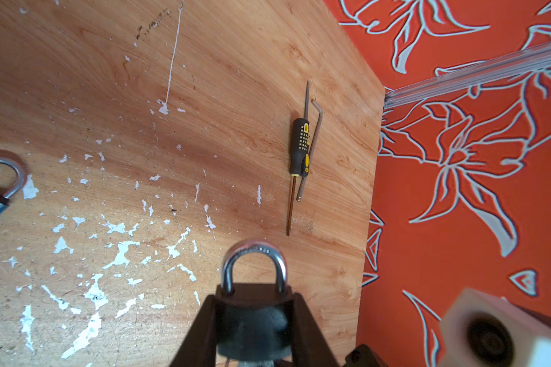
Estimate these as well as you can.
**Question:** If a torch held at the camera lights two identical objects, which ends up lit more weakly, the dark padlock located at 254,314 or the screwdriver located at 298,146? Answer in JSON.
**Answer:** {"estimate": "the screwdriver"}

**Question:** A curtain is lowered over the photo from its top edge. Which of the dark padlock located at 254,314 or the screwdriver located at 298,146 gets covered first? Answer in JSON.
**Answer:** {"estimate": "the screwdriver"}

